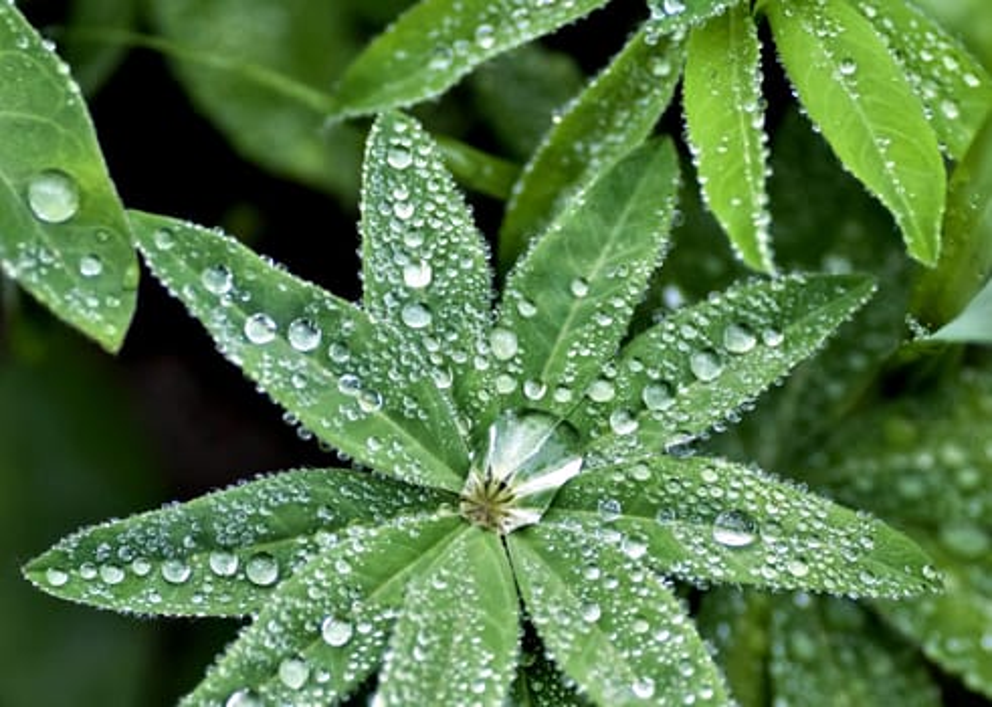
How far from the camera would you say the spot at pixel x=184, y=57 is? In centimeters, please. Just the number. 23.9
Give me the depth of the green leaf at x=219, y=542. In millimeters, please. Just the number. 177
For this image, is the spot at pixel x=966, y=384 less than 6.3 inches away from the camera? No.
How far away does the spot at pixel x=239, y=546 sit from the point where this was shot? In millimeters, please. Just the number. 178
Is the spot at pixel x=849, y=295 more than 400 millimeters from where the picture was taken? No.
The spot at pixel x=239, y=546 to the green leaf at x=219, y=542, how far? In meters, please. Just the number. 0.002
